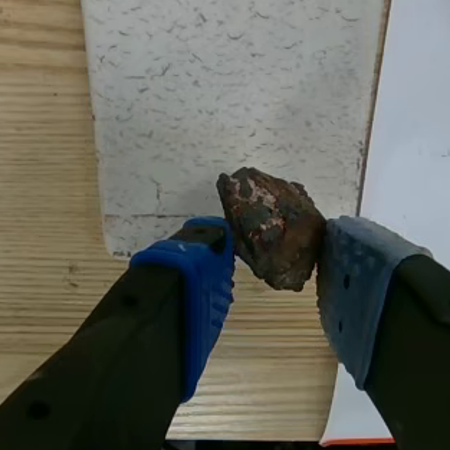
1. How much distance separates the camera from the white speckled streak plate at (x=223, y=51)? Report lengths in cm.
11.7cm
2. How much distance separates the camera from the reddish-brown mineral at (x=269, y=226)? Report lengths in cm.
12.7cm
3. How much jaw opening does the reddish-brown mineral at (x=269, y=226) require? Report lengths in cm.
2.1cm
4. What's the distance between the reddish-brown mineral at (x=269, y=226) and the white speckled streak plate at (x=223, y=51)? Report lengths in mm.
39mm
